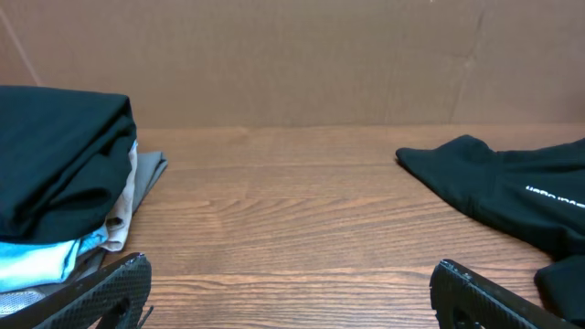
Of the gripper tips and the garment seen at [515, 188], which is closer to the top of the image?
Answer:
The garment seen at [515, 188].
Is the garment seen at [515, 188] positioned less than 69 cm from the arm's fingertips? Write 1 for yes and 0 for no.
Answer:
1
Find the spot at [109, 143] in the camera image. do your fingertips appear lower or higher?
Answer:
Lower.
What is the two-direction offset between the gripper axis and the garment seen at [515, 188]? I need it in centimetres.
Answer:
29.8 cm right, then 13.1 cm down.
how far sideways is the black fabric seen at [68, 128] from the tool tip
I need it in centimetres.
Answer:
24.1 cm left.
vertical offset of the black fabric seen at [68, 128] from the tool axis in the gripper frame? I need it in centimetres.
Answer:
3.0 cm down.
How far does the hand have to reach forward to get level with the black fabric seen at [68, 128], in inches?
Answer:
9.0 in.
